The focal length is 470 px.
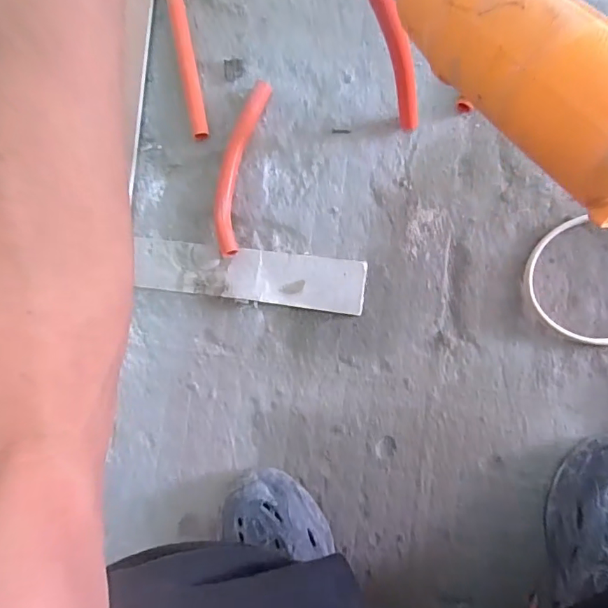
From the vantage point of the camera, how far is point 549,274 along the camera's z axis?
0.53 metres

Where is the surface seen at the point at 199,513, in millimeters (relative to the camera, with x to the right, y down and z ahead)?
(-126, 252, 577)

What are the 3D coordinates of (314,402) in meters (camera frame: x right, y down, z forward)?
(0.013, 0.116, 0.562)

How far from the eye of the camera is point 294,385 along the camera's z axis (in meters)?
0.57

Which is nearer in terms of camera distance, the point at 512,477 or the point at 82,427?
the point at 82,427

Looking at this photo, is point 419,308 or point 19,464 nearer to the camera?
point 19,464

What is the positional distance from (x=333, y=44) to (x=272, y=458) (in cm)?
50.8

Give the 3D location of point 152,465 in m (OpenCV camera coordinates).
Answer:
(-0.187, 0.199, 0.592)

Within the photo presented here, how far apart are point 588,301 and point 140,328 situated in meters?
0.53

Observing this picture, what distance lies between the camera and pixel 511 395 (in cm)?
53.1

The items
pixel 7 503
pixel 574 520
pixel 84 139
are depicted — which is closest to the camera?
pixel 7 503

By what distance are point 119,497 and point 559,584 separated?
1.652 feet

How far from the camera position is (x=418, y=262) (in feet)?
1.80

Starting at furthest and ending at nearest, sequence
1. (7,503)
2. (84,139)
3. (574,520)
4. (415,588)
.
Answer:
(415,588) > (574,520) > (84,139) > (7,503)

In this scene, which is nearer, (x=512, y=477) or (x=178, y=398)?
(x=512, y=477)

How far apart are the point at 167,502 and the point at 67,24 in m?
0.55

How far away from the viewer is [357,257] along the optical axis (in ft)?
1.83

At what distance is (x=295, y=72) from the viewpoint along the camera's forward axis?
58.3 cm

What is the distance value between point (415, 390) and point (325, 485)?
6.08 inches

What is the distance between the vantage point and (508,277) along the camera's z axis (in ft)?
1.75

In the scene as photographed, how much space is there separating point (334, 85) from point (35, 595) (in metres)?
0.57

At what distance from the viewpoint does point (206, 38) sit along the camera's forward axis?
0.60 meters

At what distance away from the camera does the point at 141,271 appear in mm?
589
